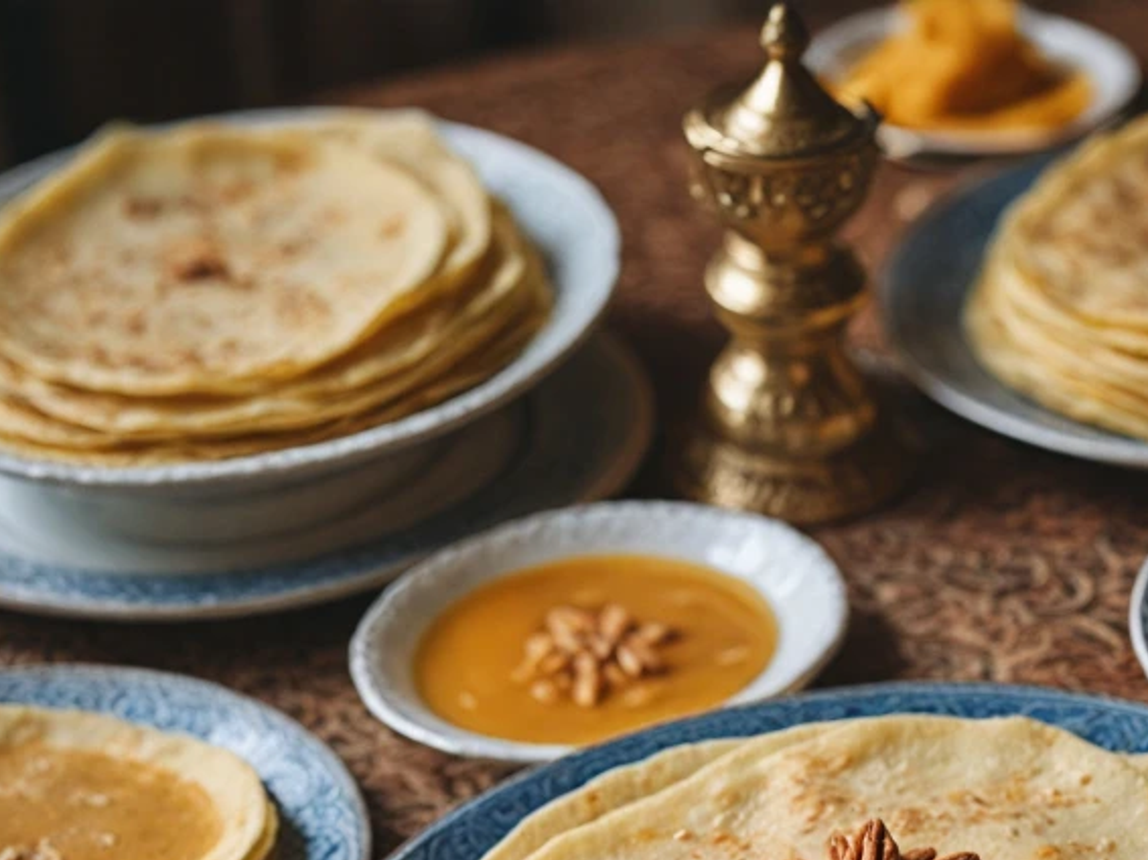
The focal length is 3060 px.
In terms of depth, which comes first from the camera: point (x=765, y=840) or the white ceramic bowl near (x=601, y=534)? point (x=765, y=840)
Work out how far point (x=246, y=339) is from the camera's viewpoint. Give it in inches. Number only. 38.4
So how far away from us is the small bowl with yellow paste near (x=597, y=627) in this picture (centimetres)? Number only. 91.6
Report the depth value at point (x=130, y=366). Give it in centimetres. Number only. 95.8
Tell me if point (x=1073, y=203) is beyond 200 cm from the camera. No.
